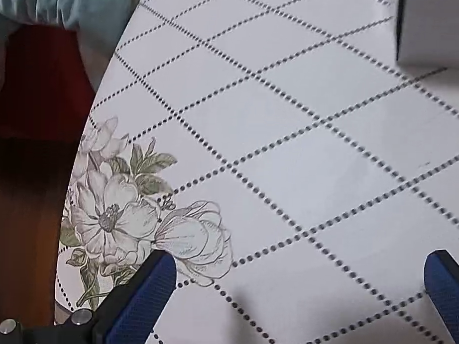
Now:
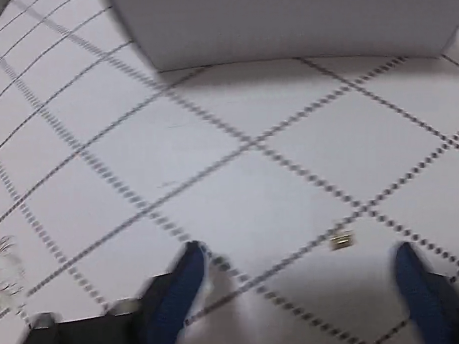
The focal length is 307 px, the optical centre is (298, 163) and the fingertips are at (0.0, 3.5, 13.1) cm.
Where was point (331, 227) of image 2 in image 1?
out of view
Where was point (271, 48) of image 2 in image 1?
out of view
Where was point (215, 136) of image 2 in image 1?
out of view
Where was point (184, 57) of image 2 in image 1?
[436, 58]
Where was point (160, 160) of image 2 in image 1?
[419, 142]
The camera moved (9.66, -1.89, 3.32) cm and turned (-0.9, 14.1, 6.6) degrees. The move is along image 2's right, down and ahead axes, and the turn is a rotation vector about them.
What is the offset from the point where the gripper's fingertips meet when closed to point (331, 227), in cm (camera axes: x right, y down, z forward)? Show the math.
Same point in image 1: out of view, so can't triangulate
Depth ≈ 14.0 cm
Right of the camera = (x - centre x) × depth / focal length = (331 - 298) × 14.0 / 307 = 1.5 cm
Down from the camera = (y - centre y) × depth / focal length = (227 - 163) × 14.0 / 307 = 2.9 cm
From the fingertips = (right, down, depth) - fingertips = (1.5, 2.9, 14.0) - (0.0, 3.5, 13.1) = (1.5, -0.6, 0.9) cm
Between the fingers? maybe
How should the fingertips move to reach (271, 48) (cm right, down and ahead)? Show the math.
Same point in image 1: out of view, so can't triangulate
Depth ≈ 15.9 cm
Right of the camera ≈ -1.5 cm
Down from the camera ≈ -6.3 cm
From the fingertips = (right, down, depth) - fingertips = (-1.5, -6.3, 15.9) - (0.0, 3.5, 13.1) = (-1.5, -9.8, 2.8) cm
Between the fingers? no
